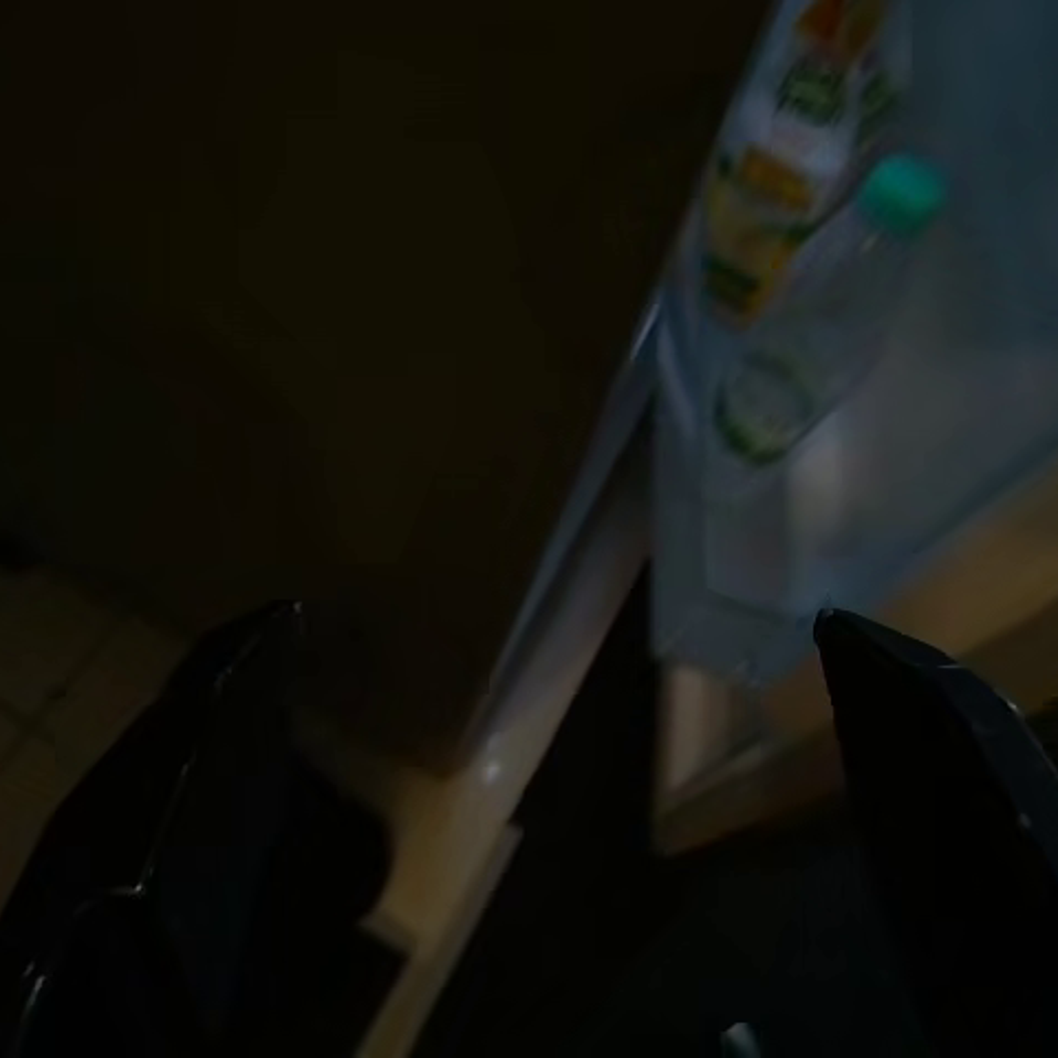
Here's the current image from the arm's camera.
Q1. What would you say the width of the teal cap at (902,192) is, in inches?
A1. 1in.

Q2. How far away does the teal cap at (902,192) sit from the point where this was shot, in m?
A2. 0.29m.

